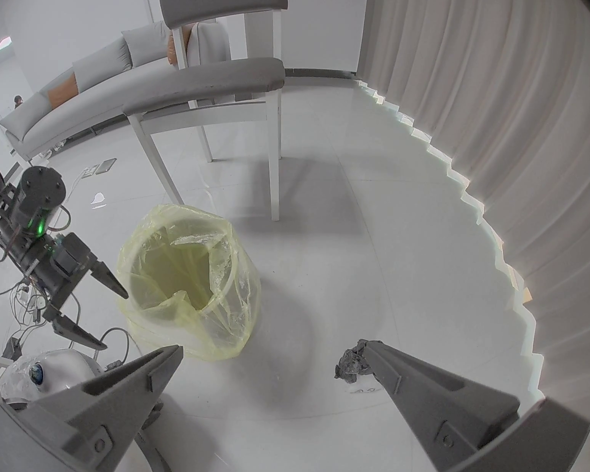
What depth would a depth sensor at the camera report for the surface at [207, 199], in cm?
73.6
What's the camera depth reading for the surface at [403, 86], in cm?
122.0
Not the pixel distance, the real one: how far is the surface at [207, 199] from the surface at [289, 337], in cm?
59.2
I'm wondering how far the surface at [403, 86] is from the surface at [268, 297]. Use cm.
174.2
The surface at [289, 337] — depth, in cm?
47.7
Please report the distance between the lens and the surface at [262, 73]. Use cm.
34.2
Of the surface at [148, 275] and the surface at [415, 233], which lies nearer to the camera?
surface at [148, 275]
